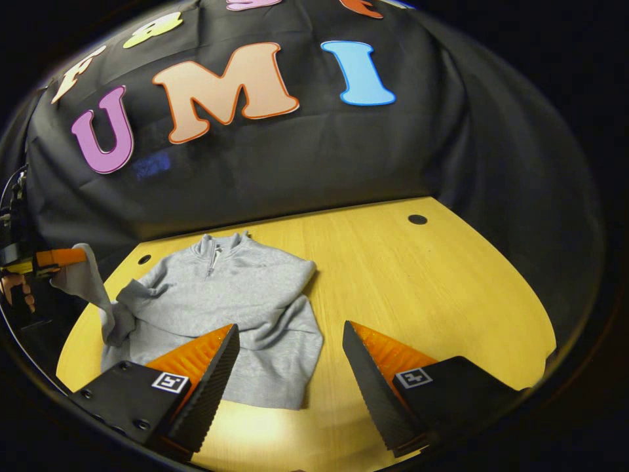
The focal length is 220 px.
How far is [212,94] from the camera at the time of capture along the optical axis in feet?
1.272

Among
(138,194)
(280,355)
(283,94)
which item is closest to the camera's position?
(280,355)

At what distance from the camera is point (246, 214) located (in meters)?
0.621

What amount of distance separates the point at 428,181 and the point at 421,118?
0.243 metres

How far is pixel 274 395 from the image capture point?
0.187m

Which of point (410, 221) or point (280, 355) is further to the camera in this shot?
point (410, 221)

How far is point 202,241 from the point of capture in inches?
21.20

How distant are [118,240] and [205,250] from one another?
459mm

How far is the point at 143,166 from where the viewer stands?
44.8 centimetres

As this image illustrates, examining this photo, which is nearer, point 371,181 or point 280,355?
point 280,355

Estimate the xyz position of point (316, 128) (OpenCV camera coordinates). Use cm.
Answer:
(1.3, -33.0, 50.1)

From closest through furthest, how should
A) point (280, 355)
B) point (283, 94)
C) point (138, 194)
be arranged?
point (280, 355), point (283, 94), point (138, 194)

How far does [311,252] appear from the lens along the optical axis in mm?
473

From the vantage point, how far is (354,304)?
33.0 centimetres

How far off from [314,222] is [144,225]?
0.602 m

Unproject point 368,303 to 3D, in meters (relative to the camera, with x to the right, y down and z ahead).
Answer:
(0.093, 0.127, 0.327)

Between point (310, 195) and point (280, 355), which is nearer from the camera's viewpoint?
point (280, 355)

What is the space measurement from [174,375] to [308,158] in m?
0.581

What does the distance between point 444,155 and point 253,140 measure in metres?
0.611

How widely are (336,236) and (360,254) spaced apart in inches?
3.71

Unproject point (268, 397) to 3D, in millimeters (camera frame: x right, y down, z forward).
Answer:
(-48, 229, 183)

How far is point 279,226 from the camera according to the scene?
0.602 metres

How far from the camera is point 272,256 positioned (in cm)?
43.8
